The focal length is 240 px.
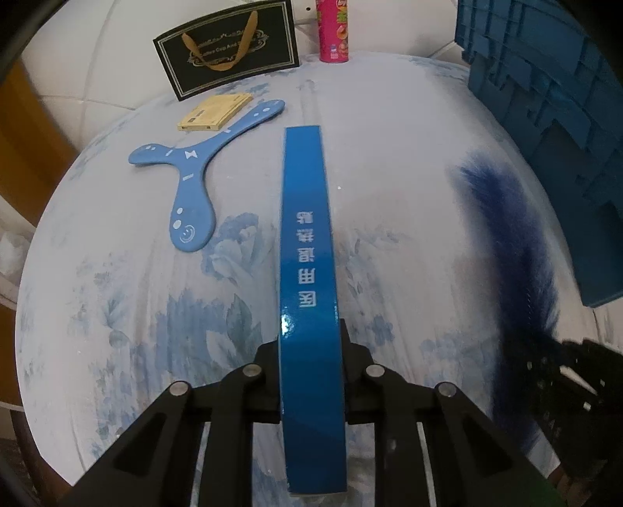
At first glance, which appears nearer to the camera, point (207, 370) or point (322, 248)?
point (322, 248)

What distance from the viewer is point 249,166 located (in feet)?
0.853

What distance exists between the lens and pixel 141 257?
22.3 centimetres

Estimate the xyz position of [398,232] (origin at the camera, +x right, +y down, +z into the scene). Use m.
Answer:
(0.080, -0.028, 0.208)

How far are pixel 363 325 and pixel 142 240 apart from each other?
10.13 inches

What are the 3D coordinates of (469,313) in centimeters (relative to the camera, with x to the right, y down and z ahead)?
(13.6, 4.3, 17.0)

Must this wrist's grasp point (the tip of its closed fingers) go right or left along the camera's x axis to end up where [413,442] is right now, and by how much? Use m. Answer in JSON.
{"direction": "right", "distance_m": 0.027}

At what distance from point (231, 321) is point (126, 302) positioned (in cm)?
13.4

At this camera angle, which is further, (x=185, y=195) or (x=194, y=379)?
(x=185, y=195)

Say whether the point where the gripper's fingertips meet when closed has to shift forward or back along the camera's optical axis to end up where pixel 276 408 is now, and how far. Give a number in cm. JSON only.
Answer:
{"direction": "back", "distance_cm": 6.4}

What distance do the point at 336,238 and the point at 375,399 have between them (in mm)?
157

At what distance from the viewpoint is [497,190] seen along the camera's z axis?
0.726 ft

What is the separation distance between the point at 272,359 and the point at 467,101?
1.763 ft

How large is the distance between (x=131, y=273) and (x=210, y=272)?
11.0cm

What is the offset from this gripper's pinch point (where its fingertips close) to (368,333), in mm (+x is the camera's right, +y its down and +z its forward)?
(44, 19, 43)

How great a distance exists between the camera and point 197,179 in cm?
24.8

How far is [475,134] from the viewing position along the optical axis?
0.269m

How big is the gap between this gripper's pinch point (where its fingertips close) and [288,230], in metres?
0.060

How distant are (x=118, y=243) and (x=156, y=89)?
533 millimetres

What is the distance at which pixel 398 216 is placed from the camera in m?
0.215

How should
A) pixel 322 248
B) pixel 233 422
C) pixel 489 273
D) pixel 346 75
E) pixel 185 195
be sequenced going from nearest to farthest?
1. pixel 233 422
2. pixel 322 248
3. pixel 489 273
4. pixel 185 195
5. pixel 346 75

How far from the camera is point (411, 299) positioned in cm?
18.1

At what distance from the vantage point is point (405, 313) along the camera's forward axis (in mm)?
177

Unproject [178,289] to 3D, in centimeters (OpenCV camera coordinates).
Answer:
(-12.6, 2.6, 20.3)

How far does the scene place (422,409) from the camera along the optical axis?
0.062 metres

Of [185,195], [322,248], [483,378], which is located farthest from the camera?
[185,195]
